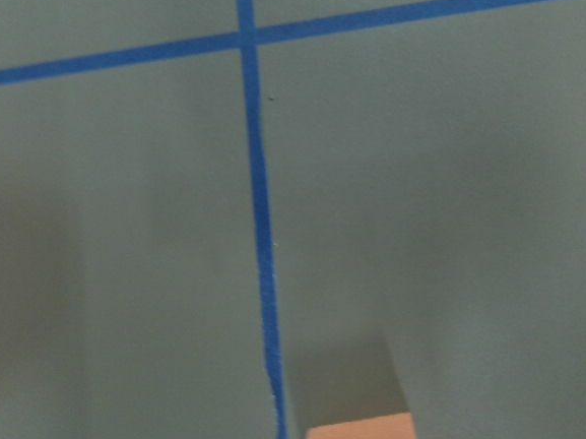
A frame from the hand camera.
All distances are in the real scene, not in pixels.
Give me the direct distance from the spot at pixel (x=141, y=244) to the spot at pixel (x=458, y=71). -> Approximately 0.213 m.
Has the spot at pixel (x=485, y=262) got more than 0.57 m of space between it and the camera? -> no
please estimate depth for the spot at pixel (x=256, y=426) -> About 0.287 m.
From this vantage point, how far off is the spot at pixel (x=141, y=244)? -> 0.292 m from the camera.
